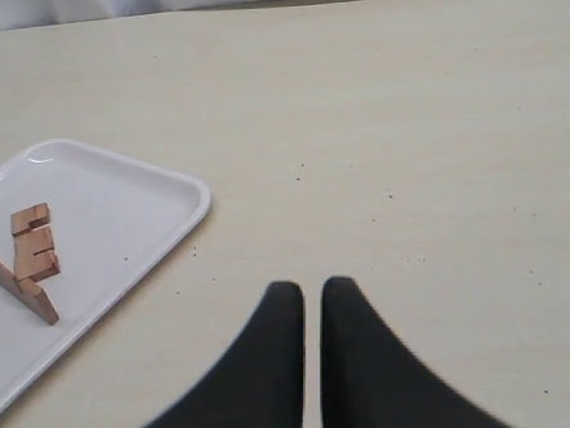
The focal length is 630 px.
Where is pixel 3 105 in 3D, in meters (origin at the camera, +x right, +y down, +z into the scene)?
(-0.268, -0.104, 0.605)

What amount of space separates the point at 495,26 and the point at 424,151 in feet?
0.64

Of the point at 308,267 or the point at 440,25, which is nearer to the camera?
the point at 308,267

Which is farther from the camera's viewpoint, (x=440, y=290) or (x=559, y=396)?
(x=440, y=290)

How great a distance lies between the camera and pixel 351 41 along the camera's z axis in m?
0.58

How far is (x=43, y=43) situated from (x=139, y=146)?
287 mm

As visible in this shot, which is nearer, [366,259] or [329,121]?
[366,259]

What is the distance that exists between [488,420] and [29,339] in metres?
0.34

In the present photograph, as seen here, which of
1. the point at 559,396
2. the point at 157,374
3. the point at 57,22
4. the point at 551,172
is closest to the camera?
the point at 559,396

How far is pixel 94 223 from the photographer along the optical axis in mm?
439

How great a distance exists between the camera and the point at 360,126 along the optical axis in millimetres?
476

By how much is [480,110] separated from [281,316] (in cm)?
40.5

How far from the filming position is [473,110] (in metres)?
0.47

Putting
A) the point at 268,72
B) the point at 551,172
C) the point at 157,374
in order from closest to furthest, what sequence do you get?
the point at 157,374 < the point at 551,172 < the point at 268,72

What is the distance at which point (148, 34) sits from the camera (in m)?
0.68

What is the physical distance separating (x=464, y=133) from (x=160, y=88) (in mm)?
279

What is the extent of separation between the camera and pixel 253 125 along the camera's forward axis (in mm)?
502

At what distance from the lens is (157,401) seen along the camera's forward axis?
32.1 centimetres

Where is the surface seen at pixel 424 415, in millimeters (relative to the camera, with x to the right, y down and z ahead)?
(15, 22, 72)

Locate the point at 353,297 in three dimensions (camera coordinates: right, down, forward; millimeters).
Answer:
(12, 14, 109)

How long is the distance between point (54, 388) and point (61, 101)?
33.1cm

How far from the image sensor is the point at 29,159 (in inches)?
20.24

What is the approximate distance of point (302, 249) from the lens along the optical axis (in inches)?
15.16
